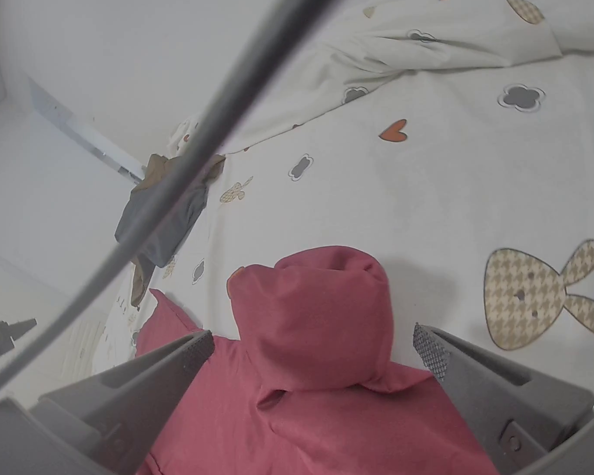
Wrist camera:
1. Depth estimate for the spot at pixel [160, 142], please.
146.9 cm
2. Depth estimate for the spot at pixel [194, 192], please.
54.8 cm
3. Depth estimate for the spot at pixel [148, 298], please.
50.7 cm
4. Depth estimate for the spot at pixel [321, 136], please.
32.5 cm
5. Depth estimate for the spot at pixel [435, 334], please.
7.4 cm
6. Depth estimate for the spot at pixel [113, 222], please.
255.0 cm
